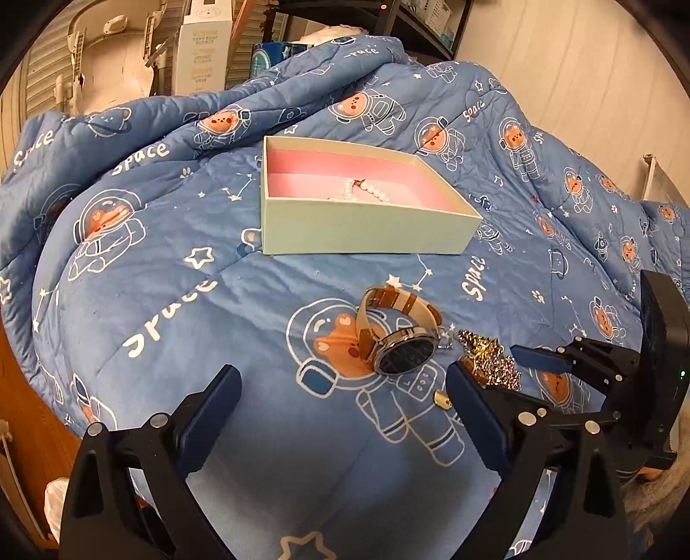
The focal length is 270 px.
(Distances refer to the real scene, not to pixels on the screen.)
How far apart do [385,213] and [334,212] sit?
0.040 metres

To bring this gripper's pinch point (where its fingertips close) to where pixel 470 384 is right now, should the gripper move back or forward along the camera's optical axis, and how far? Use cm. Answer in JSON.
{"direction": "back", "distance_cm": 4.2}

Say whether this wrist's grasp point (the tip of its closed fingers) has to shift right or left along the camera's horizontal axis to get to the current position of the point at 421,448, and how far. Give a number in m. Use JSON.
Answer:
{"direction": "right", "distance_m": 0.041}

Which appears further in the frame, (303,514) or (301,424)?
(301,424)

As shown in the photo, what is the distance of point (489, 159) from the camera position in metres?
0.415

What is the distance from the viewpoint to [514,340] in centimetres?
19.6

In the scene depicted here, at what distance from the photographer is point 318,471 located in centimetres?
10.1

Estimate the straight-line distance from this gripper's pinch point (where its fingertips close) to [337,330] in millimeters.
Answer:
32

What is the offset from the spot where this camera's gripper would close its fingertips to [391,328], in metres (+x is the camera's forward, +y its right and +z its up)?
(0.042, 0.032, 0.009)

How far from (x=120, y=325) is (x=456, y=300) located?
248 millimetres

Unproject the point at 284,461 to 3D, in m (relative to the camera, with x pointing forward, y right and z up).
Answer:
(0.100, -0.027, -0.078)

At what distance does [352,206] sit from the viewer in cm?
18.2

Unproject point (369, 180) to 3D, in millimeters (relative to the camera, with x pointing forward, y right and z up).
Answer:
(327, 33, 144)

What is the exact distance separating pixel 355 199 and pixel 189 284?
0.200 meters

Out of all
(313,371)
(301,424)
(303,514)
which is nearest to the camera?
(303,514)

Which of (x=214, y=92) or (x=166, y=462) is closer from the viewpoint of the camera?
(x=166, y=462)

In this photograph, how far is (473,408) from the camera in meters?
0.081

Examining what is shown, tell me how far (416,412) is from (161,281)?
18.0 cm

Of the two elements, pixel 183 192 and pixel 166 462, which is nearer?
pixel 166 462

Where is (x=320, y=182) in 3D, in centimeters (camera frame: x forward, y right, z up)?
(29.4, -2.9, 12.8)

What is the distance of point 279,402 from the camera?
12.0cm

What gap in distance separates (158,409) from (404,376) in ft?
0.456

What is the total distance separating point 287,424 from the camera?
113 mm

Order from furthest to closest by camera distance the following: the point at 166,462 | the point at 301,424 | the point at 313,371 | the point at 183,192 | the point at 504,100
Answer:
the point at 504,100
the point at 183,192
the point at 313,371
the point at 301,424
the point at 166,462

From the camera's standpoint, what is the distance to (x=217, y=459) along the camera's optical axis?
0.091 m

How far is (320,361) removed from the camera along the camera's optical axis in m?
0.142

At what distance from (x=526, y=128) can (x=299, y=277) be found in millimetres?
578
